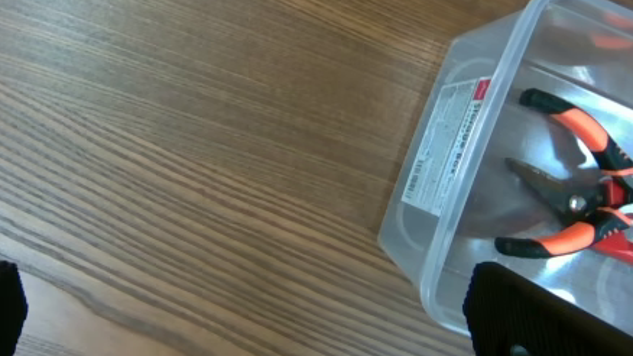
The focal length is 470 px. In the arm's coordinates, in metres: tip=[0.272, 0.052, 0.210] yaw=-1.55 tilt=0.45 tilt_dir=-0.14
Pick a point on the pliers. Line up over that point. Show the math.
Pliers: at (597, 209)
Going straight down, the gripper lands at: (221, 164)
Error right in the picture ≈ 0.260 m
Error up in the picture ≈ -0.028 m
Picture right, in the arm's axes = (cos(yaw), sin(yaw)) = (cos(-1.55), sin(-1.55)) = (0.021, -1.000)
Picture up, in the arm's axes = (-sin(yaw), cos(yaw)) = (1.000, 0.021)
Move = error right * picture right + error up * picture up = 0.260 * (0.021, -1.000) + (-0.028) * (1.000, 0.021) = (-0.023, -0.261) m
New position = tip + move = (0.272, 0.052) + (-0.023, -0.261) = (0.249, -0.209) m
Distance to move = sqrt((-0.023)^2 + (-0.261)^2) = 0.262 m
Already lined up (within 0.02 m)? 0.262 >= 0.02, so no
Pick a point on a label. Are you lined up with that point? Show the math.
Label: at (453, 122)
Going straight down, the gripper lands at: (221, 164)
Error right in the picture ≈ 0.130 m
Error up in the picture ≈ 0.031 m
Picture right, in the arm's axes = (cos(yaw), sin(yaw)) = (cos(-1.55), sin(-1.55)) = (0.021, -1.000)
Picture up, in the arm's axes = (-sin(yaw), cos(yaw)) = (1.000, 0.021)
Move = error right * picture right + error up * picture up = 0.130 * (0.021, -1.000) + 0.031 * (1.000, 0.021) = (0.034, -0.129) m
New position = tip + move = (0.272, 0.052) + (0.034, -0.129) = (0.306, -0.077) m
Distance to move = sqrt(0.034^2 + (-0.129)^2) = 0.133 m
Lined up (within 0.02 m)? 0.133 >= 0.02, so no
